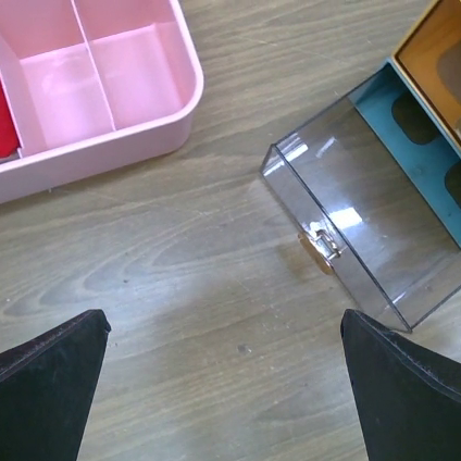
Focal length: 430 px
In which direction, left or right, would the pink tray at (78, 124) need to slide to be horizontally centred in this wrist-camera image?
right
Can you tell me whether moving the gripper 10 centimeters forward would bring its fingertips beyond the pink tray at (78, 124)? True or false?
false
